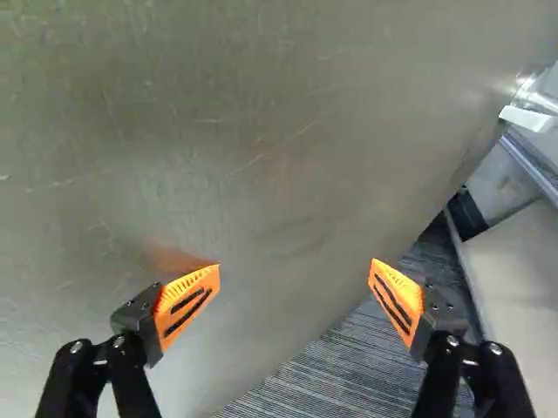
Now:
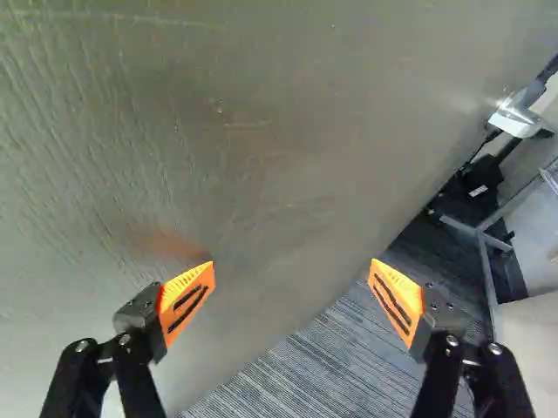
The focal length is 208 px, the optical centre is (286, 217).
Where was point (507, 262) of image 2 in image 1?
[465, 203]
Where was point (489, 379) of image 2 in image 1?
on the gripper
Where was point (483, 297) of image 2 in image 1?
[449, 239]
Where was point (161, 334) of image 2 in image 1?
on the gripper
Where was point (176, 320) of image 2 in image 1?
on the gripper
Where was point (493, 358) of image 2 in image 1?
on the gripper
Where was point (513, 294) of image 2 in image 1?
[476, 230]
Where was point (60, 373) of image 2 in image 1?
on the gripper
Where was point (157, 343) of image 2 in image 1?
on the gripper
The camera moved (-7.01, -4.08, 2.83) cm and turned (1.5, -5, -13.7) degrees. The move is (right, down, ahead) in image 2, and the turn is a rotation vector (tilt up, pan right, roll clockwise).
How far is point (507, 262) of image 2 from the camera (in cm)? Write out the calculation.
In image 1: (465, 203)
Lens distortion: too large to triangulate
Depth by eye: about 149.2 cm
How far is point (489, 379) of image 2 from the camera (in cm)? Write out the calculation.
In image 1: it moves with the camera, so can't triangulate
Depth by eye: about 8.8 cm
